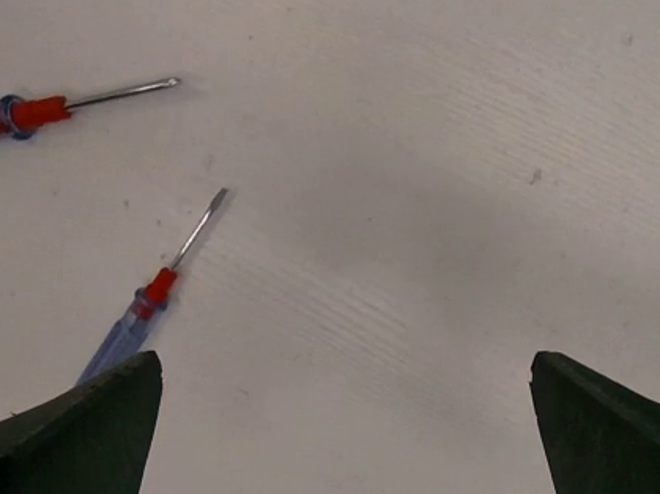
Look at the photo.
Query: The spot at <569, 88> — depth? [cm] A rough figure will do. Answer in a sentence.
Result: Relative to the camera, the spot at <569, 88> sits at a depth of 25 centimeters.
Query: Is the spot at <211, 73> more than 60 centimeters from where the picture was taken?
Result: No.
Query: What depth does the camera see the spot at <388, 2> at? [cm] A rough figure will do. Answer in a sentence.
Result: Along the camera's viewing axis, the spot at <388, 2> is 26 centimeters out.
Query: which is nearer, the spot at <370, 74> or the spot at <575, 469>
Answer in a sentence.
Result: Checking the spot at <370, 74> against the spot at <575, 469>, the one with less depth is the spot at <575, 469>.
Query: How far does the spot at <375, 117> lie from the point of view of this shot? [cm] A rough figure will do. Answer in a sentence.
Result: The distance from the camera to the spot at <375, 117> is 27 centimeters.
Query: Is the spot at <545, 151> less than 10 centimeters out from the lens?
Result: No.
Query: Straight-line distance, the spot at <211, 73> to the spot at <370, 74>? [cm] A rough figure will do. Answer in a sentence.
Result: The spot at <370, 74> lies at a distance from the spot at <211, 73> of about 7 centimeters.
